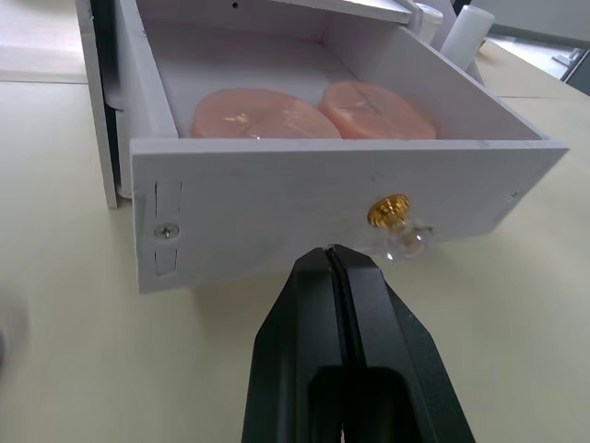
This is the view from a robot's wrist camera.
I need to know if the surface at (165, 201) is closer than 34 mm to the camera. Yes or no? no
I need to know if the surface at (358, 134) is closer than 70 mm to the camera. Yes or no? no
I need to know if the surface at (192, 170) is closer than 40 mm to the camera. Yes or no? no
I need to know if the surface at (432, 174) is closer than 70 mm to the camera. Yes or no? no
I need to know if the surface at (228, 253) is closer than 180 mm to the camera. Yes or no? yes
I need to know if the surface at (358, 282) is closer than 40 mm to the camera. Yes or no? no
